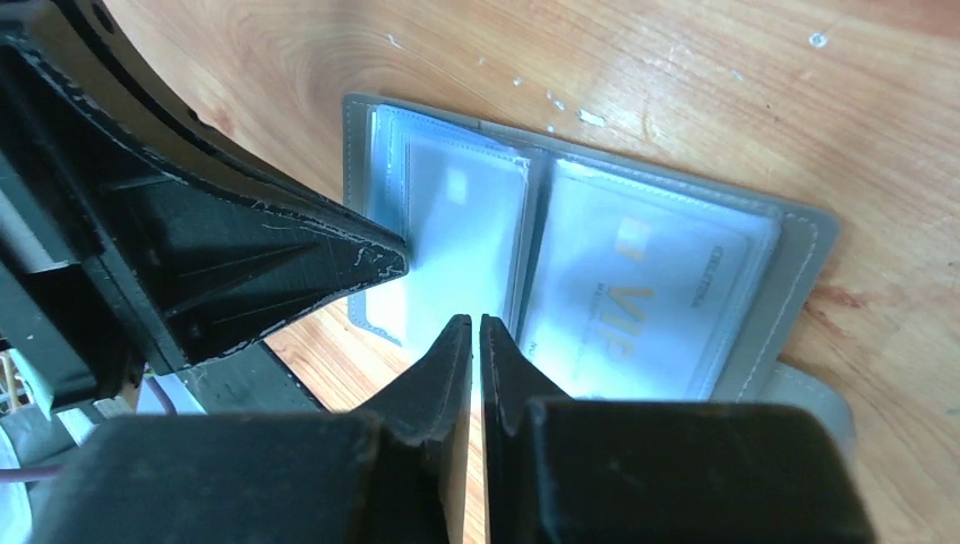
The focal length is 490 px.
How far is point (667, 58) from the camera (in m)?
0.123
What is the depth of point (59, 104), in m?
0.104
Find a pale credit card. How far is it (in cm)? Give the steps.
Pixel: (641, 294)
Endpoints: (534, 273), (742, 318)
Size in pixels = √((742 - 534)² + (318 - 273)²) = 213 px
True size ≈ 6.1 cm
Depth = focal length × true size / size in pixels = 490 × 6.1 / 213 = 14.0 cm
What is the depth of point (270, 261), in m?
0.154
